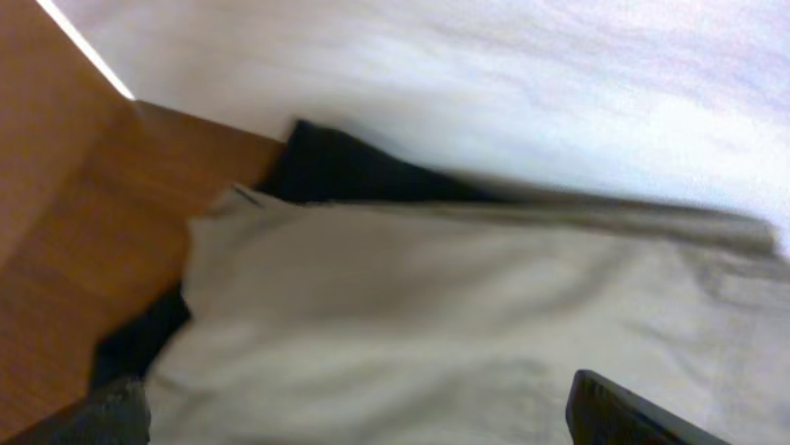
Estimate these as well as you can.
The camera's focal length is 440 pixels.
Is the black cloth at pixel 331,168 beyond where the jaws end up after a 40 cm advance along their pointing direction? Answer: no
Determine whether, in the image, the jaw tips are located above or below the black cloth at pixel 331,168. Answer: below
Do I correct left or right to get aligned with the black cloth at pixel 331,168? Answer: left
